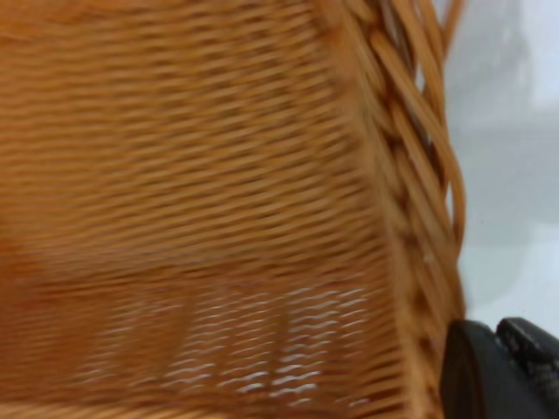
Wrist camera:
Q1. Which object has the greater depth, the spot at pixel (527, 285) or the spot at pixel (548, 95)?
A1. spot at pixel (527, 285)

Q2. Which object has the greater depth, the spot at pixel (317, 37) or the spot at pixel (314, 257)?
A2. spot at pixel (314, 257)

Q3. Which object has the greater depth, the spot at pixel (333, 214) or the spot at pixel (469, 62)?
A3. spot at pixel (333, 214)

Q4. From the spot at pixel (314, 257), how far is the spot at pixel (317, 37) in mm? Number only.
A4. 97

